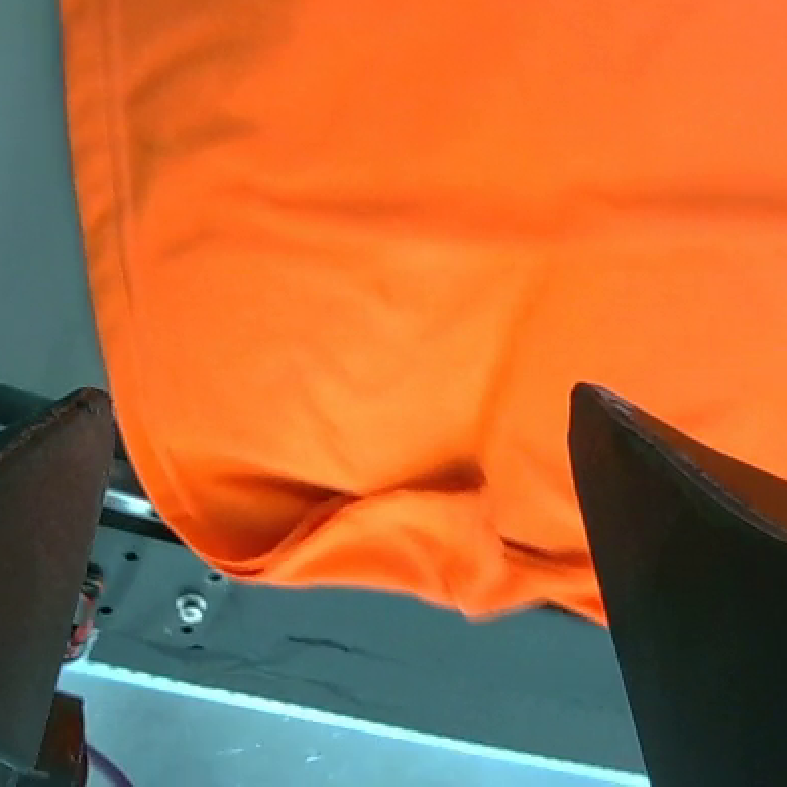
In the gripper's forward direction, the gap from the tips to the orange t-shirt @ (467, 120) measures 5 in.
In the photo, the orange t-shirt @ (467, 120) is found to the right of the gripper.
